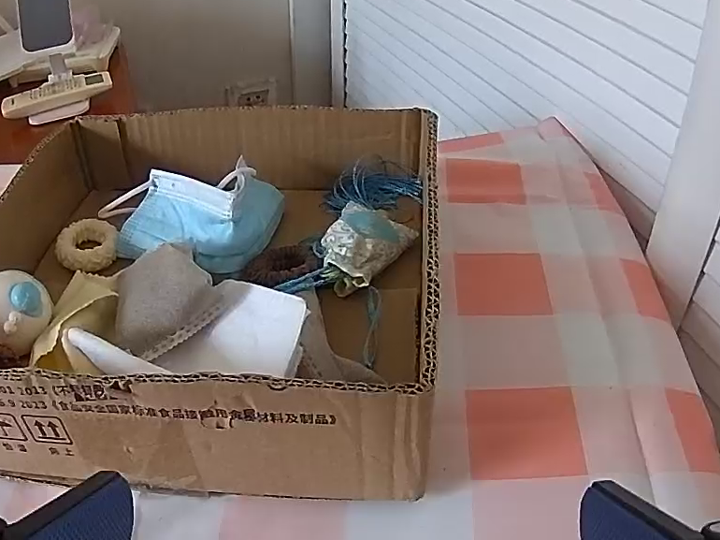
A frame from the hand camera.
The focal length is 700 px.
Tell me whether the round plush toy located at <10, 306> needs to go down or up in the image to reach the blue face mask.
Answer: up
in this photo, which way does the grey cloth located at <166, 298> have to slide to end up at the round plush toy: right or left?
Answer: left
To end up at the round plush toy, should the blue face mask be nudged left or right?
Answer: left
